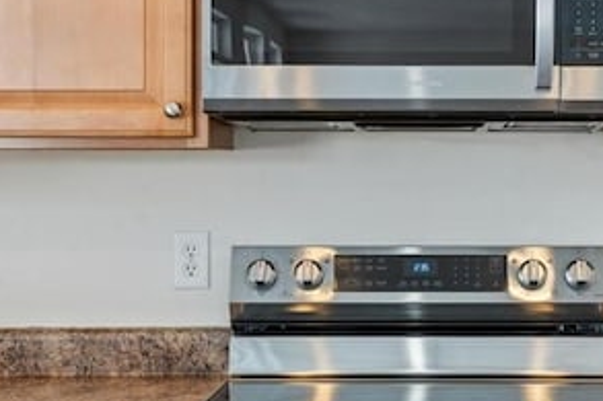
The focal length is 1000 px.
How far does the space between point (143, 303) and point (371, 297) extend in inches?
19.6

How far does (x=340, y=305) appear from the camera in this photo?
2030 millimetres

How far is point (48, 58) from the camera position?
186 cm

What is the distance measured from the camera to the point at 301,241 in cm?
213

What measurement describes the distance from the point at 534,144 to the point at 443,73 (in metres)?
0.42

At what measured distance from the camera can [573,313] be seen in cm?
198

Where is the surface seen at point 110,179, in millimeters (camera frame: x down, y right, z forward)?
(-44, -399, 2180)

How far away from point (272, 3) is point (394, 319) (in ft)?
2.23

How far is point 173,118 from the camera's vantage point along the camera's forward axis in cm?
185

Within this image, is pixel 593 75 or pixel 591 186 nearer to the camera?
pixel 593 75

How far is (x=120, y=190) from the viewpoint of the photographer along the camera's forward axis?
7.15 feet

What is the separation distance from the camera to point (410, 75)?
1.74m

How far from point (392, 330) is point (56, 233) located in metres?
0.74

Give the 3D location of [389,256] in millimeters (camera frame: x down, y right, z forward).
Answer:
(112, 180, 2025)

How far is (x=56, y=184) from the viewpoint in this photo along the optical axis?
2.19 m

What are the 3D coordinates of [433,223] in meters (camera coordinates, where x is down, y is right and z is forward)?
(0.05, 0.28, 2.09)

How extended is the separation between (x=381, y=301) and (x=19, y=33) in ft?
2.78

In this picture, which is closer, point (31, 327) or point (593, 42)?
point (593, 42)

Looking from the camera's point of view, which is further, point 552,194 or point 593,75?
point 552,194

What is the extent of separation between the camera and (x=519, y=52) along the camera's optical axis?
1.72 m

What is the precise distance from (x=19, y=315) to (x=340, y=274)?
27.3 inches
